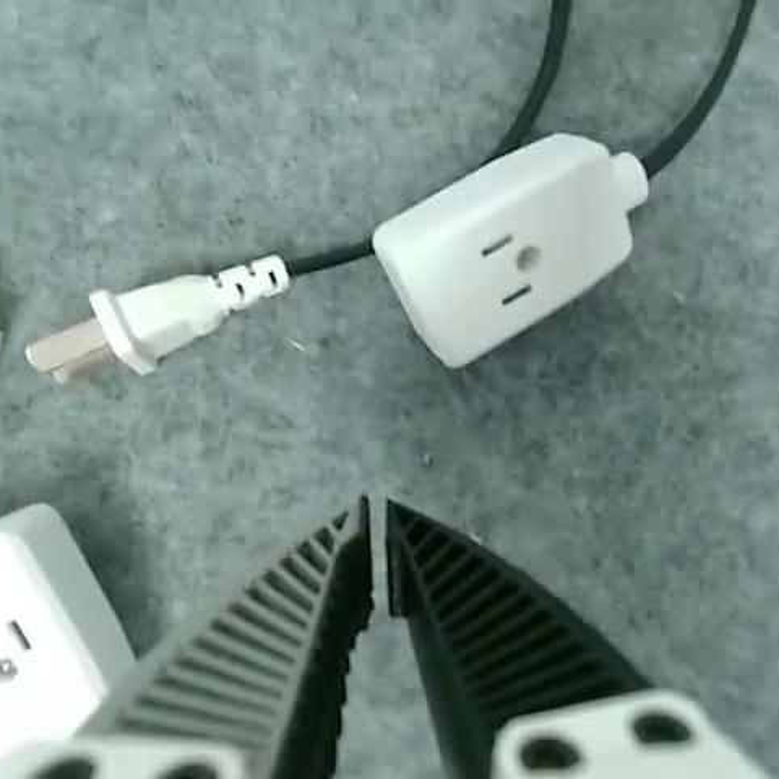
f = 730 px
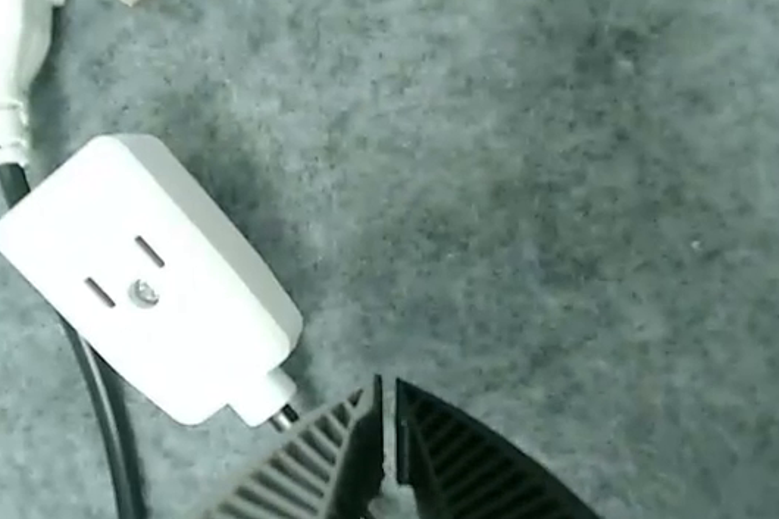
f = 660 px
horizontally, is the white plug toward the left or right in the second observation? left
